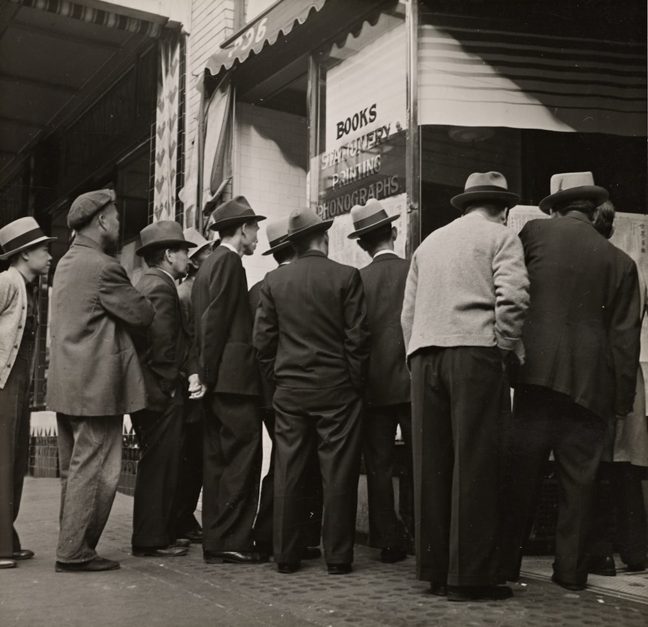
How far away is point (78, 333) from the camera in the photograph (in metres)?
5.09

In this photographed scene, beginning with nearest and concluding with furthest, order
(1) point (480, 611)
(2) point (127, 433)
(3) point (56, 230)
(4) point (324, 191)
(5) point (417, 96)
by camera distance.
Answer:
(1) point (480, 611) → (5) point (417, 96) → (4) point (324, 191) → (2) point (127, 433) → (3) point (56, 230)

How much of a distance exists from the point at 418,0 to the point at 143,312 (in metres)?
3.49

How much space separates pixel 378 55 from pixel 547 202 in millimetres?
3181

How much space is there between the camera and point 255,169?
929cm

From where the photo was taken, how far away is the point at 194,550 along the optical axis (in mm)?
5762

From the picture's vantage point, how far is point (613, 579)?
4.60m

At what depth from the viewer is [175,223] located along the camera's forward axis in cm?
600

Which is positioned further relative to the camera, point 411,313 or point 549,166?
point 549,166

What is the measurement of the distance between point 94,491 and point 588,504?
2.75 metres

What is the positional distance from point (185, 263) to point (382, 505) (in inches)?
87.5

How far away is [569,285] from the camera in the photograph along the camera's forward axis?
4.32 metres

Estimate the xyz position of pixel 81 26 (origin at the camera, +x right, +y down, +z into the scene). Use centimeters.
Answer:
(-299, -354, 1054)

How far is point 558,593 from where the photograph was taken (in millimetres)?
4141

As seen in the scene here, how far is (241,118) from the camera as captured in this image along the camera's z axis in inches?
366

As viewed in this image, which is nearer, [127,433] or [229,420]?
[229,420]

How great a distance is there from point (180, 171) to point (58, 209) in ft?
15.6

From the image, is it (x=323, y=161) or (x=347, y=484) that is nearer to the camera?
(x=347, y=484)

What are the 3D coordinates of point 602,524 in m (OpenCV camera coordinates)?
(1.57, 1.19, 4.83)

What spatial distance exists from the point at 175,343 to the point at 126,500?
3.91m

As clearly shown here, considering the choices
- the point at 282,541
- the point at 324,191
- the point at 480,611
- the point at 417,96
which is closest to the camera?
the point at 480,611

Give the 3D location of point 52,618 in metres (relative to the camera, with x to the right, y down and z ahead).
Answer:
(-1.19, 1.34, 3.76)

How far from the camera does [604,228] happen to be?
4918 mm
